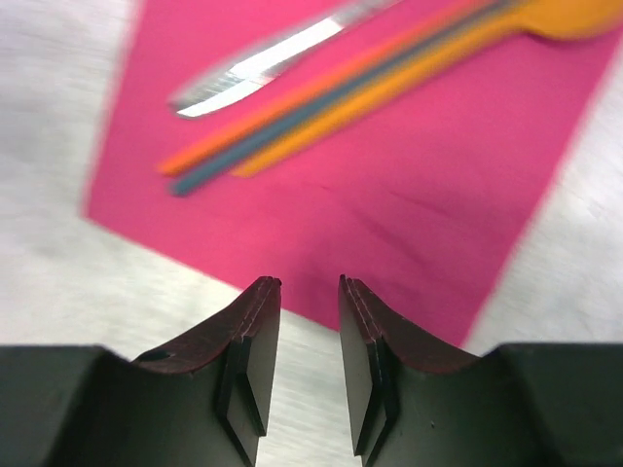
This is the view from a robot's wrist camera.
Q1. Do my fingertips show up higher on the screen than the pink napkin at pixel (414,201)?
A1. No.

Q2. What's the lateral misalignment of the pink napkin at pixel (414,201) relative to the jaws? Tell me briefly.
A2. For the pink napkin: 5.0 cm right.

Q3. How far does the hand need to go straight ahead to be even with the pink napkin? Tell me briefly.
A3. Around 3.9 cm forward.

